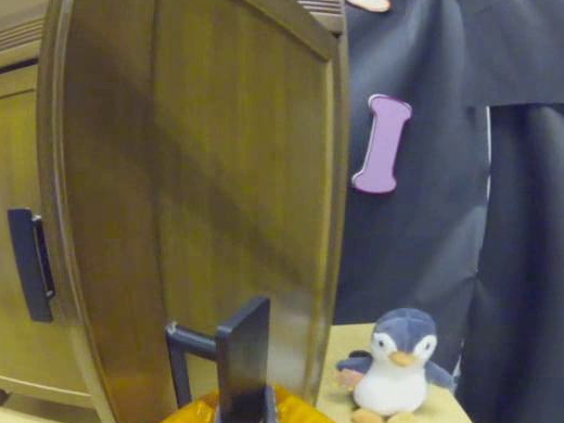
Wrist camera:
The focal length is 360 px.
Query: What's the 3D distance point (30, 274) to point (5, 265)? Tell me briefly.
Result: The Euclidean distance from point (30, 274) to point (5, 265) measures 7.6 centimetres.
Query: Along the viewing direction, how far away is point (298, 48)? Tell me briefly.
Result: The depth of point (298, 48) is 24.7 centimetres.
Query: How far does point (538, 207) lie from the point of view of this shot? Tell me briefly.
Result: Along the camera's viewing axis, point (538, 207) is 67.2 centimetres out.
Query: which is deeper point (30, 274) or point (110, 213)
Tell me briefly.
Result: Checking point (30, 274) against point (110, 213), the farther from the camera turns out to be point (30, 274).
Query: is point (113, 389) closer than 9 centimetres to the camera
Result: No
